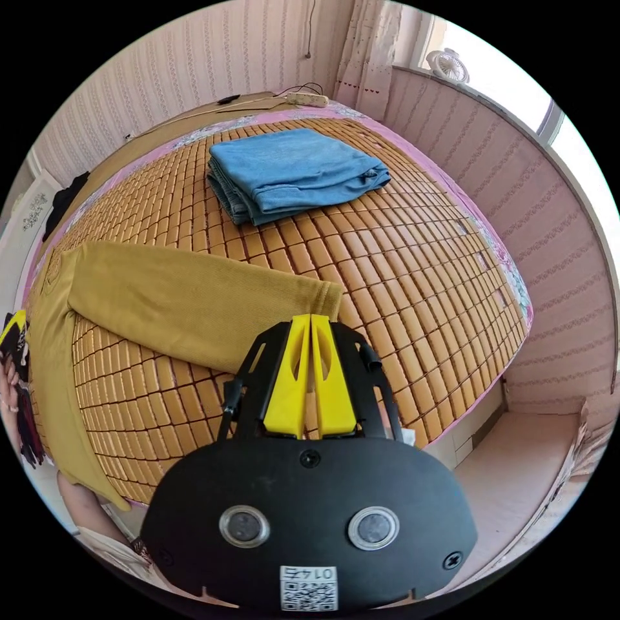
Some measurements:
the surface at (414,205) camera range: 28 cm
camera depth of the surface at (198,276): 20 cm
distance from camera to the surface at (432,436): 17 cm
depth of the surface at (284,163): 24 cm
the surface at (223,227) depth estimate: 24 cm
